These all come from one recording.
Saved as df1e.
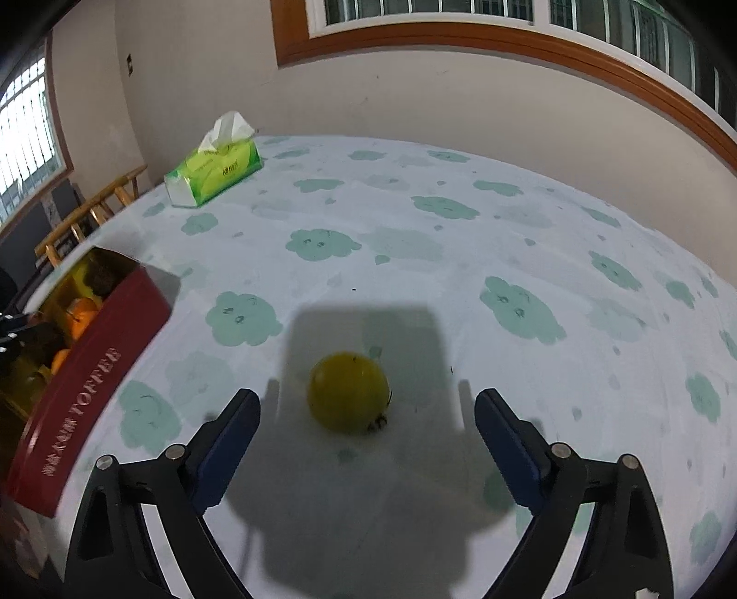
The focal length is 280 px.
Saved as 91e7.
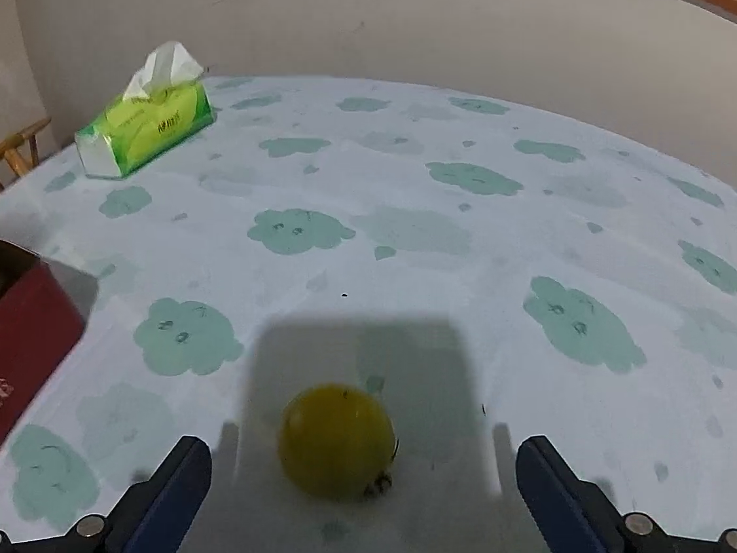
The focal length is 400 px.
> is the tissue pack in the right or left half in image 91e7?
left
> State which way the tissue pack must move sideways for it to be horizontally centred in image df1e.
right
